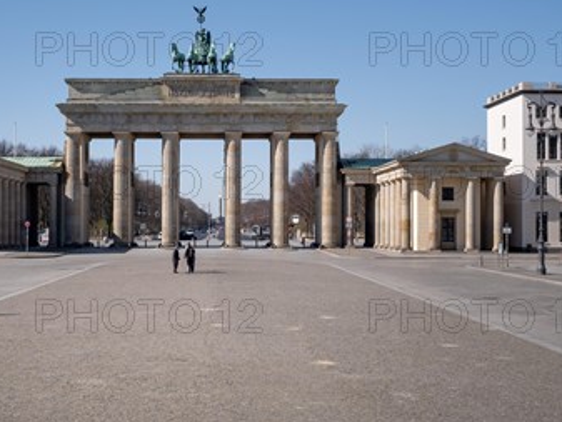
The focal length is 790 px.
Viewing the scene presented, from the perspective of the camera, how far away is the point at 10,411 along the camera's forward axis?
448 inches

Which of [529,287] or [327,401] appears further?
[529,287]

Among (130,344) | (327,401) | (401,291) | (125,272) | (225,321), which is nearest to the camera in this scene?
(327,401)

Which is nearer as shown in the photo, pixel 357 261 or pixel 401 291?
pixel 401 291

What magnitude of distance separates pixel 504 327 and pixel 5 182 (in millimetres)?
64155

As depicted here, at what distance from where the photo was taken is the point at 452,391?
44.8 ft

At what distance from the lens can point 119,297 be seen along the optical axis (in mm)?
29177

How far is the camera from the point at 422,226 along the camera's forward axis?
78.7m

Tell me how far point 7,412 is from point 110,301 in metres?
16.7

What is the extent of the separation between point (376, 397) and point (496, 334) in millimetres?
9150

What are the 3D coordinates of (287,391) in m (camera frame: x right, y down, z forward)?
(0.11, 3.01, 13.19)

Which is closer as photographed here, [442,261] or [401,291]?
[401,291]

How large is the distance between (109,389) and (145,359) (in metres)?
3.00

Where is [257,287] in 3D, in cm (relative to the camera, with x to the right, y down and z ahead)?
(-104, 340, 3489)

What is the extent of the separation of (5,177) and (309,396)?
227 ft

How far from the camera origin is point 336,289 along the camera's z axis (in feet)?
113

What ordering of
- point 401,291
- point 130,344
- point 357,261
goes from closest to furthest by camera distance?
point 130,344
point 401,291
point 357,261

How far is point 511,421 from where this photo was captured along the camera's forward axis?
38.3 feet

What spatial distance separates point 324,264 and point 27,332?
132 feet

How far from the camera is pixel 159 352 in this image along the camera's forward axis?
16877mm

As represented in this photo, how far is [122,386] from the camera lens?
1333cm

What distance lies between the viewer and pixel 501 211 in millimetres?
79884

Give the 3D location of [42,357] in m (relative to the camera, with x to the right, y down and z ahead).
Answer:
(-4.97, 3.07, 16.00)
